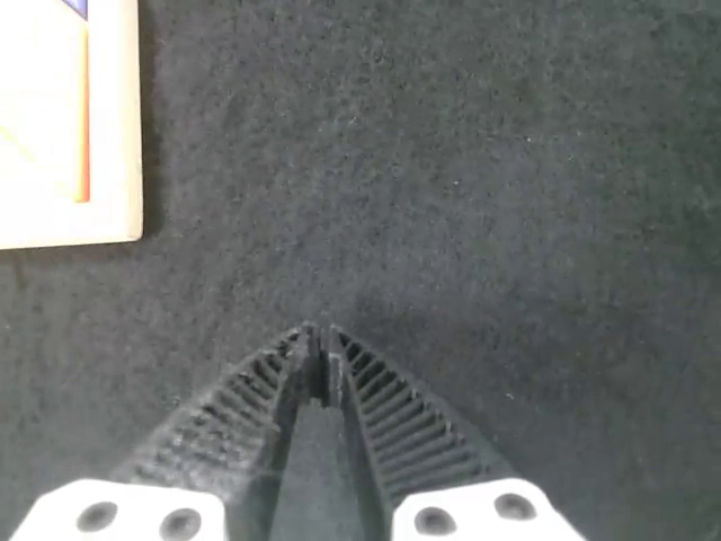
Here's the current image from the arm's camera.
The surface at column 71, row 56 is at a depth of 14.1 cm.
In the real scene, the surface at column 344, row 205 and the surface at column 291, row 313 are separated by 3.2 cm, point to point.
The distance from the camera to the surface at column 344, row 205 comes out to 13.7 cm.
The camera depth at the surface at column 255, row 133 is 14.0 cm.
